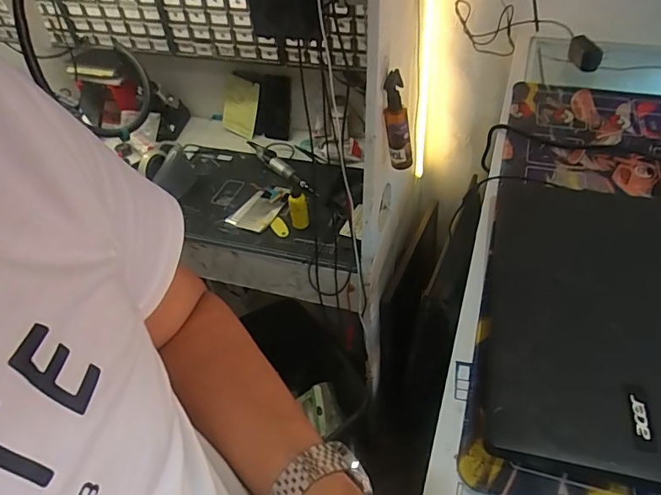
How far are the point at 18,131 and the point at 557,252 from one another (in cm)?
47.8

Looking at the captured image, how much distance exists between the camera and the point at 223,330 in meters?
0.388

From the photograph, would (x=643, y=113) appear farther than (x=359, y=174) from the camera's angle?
No

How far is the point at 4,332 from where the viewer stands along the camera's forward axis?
172mm

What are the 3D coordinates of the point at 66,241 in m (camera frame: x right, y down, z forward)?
(-0.117, -0.003, 0.215)

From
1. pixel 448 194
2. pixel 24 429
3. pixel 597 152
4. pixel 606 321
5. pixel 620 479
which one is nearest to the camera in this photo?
pixel 24 429

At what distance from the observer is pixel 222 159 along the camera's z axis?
1.238 meters

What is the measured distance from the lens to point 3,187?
0.198 meters

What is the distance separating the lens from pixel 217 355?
365mm

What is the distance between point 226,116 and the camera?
1308 millimetres

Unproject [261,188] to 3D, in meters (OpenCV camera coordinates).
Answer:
(-0.159, -0.137, 1.109)

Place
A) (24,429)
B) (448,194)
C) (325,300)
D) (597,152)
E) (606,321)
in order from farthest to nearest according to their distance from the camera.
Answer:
1. (448,194)
2. (325,300)
3. (597,152)
4. (606,321)
5. (24,429)

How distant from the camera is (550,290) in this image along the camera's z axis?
18.52 inches

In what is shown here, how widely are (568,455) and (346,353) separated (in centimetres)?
76.3

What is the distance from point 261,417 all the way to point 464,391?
192 mm

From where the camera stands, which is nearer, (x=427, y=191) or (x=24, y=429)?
(x=24, y=429)

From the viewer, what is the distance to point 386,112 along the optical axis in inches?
29.66

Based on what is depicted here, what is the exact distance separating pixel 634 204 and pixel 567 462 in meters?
0.321

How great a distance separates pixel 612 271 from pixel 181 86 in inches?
49.57

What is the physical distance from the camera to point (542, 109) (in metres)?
0.735

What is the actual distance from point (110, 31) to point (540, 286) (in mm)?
1189

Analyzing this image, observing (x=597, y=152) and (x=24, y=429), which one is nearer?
(x=24, y=429)

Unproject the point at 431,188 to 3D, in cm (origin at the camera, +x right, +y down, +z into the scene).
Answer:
(27.9, -16.1, 128.6)
